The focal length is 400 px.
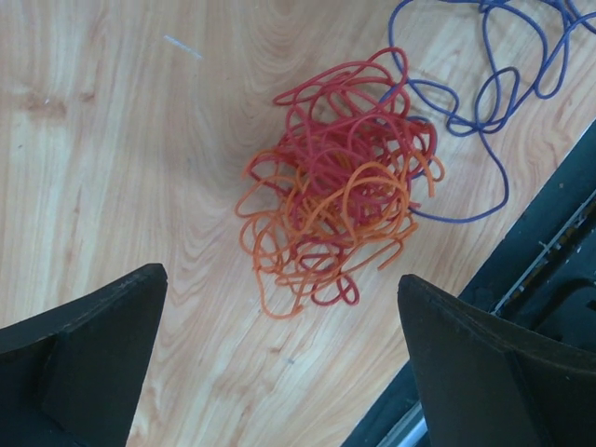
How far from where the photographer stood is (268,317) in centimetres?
28.2

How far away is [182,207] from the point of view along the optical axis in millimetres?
252

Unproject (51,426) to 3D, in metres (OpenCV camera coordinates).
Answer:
(-0.048, 0.040, 0.076)

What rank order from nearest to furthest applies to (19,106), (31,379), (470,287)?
(31,379), (19,106), (470,287)

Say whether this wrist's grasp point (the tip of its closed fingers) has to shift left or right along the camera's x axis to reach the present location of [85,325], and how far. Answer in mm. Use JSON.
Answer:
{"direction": "left", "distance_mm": 42}

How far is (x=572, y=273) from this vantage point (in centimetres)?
24.7

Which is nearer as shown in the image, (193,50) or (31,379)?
(31,379)

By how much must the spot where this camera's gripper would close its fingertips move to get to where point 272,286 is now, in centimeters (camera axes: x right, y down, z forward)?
(-1.1, 2.2, 12.2)

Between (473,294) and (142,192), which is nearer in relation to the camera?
(142,192)

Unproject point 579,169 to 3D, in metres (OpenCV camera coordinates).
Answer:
(0.162, -0.031, 0.236)

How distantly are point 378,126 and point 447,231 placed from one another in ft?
0.263

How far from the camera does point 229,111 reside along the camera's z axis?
0.737 ft

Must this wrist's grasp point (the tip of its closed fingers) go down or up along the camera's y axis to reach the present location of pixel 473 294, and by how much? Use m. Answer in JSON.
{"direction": "down", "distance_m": 0.029}

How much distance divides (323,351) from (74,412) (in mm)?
223

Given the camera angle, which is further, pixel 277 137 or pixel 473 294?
pixel 473 294

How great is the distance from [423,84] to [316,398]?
0.236 metres

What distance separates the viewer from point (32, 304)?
0.298m

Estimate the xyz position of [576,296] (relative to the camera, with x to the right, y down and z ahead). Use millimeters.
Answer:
(170, 45, 249)

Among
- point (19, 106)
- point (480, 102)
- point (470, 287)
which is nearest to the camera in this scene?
point (480, 102)

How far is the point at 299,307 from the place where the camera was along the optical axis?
275 millimetres

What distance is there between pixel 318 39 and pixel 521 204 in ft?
0.475

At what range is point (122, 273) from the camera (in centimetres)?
27.8

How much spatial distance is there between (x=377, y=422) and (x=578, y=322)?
173 mm

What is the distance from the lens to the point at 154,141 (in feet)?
0.774

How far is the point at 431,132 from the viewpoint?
217 millimetres

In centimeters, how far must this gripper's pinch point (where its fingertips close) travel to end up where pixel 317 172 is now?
7.4

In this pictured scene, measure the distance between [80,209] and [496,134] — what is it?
0.841ft
